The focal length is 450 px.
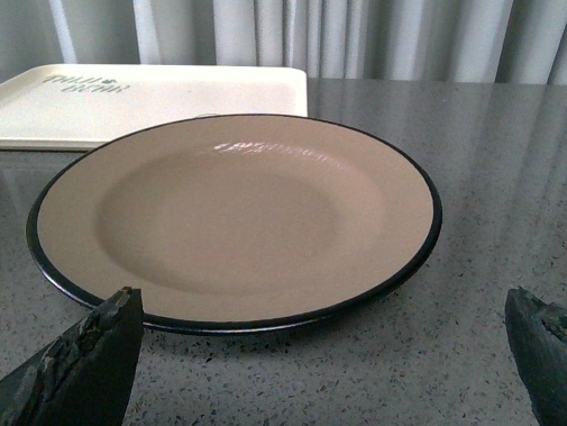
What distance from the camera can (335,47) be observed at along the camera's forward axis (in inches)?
24.56

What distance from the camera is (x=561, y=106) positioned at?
553 millimetres

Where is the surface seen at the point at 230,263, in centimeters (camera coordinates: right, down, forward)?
(-3.1, 2.9, 26.0)

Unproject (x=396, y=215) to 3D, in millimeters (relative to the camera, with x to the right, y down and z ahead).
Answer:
(63, 1, 251)

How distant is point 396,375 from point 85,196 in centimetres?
19.8

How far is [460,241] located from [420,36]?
1.355ft

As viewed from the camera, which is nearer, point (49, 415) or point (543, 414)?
point (49, 415)

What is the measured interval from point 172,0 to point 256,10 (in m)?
0.12

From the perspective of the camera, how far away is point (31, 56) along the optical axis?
688mm

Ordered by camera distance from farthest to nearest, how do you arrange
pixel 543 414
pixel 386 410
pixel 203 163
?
pixel 203 163, pixel 386 410, pixel 543 414

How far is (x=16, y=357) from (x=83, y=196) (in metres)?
0.09

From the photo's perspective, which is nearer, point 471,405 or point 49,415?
point 49,415

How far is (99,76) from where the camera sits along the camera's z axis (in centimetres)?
63.5

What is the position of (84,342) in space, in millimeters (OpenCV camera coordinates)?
(-35, 23, 78)

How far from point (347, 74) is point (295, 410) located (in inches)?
21.46

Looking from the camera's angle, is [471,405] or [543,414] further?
[471,405]

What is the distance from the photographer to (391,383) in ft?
0.67

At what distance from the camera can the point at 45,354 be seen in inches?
2.96

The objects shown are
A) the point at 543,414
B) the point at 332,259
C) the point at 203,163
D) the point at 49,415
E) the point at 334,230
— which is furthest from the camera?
the point at 203,163

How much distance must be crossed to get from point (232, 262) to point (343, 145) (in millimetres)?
121

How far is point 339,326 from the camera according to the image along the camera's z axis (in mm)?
233

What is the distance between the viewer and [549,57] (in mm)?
622

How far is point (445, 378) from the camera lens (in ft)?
0.68
